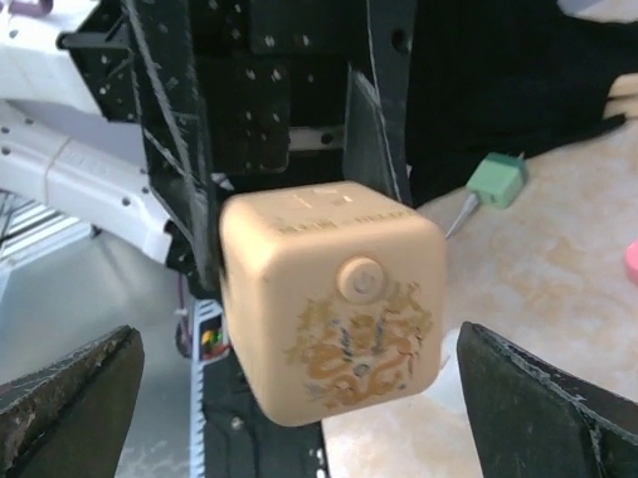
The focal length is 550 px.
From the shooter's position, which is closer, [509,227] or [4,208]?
[509,227]

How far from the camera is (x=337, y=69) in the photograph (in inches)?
9.43

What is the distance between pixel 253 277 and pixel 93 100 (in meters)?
0.26

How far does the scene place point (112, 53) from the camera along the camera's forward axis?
1.006 ft

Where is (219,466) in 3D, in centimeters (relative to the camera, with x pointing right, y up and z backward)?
(-8.8, -20.1, -47.2)

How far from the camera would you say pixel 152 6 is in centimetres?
17.9

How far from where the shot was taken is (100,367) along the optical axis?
11.3 centimetres

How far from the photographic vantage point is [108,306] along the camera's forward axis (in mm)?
685

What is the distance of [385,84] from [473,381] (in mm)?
111

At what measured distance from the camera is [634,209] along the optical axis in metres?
0.47

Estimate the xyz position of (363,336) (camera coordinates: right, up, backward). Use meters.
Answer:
(0.012, -0.027, -0.149)

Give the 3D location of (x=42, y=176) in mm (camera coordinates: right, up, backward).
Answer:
(-223, 50, -437)

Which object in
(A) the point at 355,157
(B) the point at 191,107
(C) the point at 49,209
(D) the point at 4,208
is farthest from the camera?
(D) the point at 4,208

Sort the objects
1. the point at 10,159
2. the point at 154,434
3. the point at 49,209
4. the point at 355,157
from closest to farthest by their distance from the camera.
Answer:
the point at 355,157, the point at 10,159, the point at 154,434, the point at 49,209

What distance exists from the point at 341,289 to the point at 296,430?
363 millimetres

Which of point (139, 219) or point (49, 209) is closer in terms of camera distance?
point (139, 219)

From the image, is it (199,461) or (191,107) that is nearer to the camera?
(191,107)

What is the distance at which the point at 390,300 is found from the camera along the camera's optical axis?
149mm

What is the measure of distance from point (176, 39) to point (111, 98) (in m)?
0.17

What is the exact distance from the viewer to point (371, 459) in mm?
426

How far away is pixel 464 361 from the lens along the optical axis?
138 millimetres

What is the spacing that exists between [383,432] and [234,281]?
1.062ft

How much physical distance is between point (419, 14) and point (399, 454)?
38.9 cm
